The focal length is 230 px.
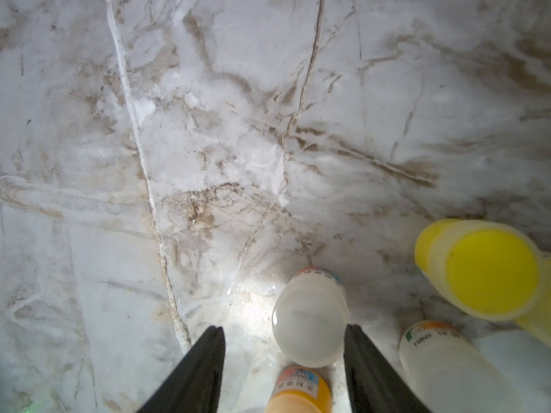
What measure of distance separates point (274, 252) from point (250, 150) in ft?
0.196

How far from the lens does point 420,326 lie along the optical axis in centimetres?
11.2

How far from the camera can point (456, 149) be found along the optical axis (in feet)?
0.370

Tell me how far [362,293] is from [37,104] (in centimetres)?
28.0

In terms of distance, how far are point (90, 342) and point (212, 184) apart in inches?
5.83

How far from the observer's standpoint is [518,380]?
106 millimetres

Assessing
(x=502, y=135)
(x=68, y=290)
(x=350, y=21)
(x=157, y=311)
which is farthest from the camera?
(x=68, y=290)

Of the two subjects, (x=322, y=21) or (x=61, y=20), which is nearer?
(x=322, y=21)

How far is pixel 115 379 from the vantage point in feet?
0.564

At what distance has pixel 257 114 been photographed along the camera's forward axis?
14.3 centimetres

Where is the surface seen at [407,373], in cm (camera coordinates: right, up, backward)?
(6.0, -7.1, -10.4)

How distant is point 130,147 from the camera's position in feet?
0.556

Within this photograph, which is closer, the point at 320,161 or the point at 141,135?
the point at 320,161

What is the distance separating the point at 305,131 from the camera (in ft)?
0.440

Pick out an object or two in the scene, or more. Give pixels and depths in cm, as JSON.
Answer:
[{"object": "white paint can", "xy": [311, 321], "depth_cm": 10.2}, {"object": "marble table", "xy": [209, 143], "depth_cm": 15.2}, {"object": "orange can", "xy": [301, 390], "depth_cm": 11.6}]

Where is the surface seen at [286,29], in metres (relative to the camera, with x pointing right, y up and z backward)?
(0.007, 0.099, -0.138)

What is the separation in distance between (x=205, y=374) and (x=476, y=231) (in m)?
0.107

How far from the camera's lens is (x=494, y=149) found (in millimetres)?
108
